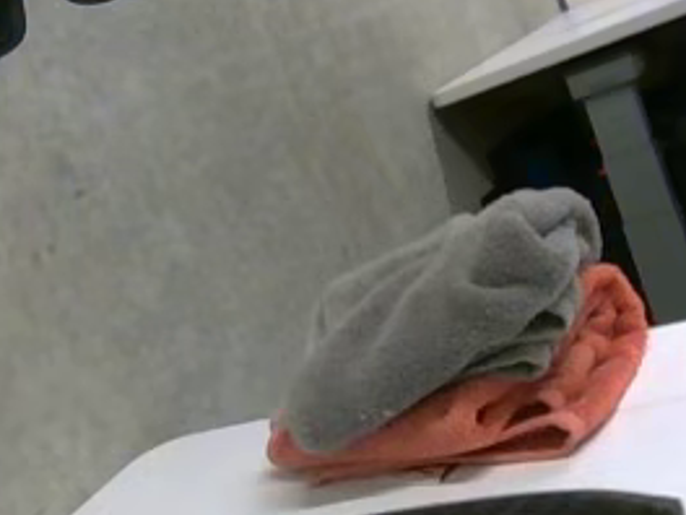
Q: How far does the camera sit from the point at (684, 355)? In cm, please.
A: 66.4 cm.
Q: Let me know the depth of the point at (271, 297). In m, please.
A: 1.210 m.
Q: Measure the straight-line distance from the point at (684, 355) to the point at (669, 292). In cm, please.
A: 114.9 cm.
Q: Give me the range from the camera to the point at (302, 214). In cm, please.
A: 132.7 cm.
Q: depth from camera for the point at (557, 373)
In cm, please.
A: 62.6 cm.
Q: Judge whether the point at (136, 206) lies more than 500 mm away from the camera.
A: Yes.
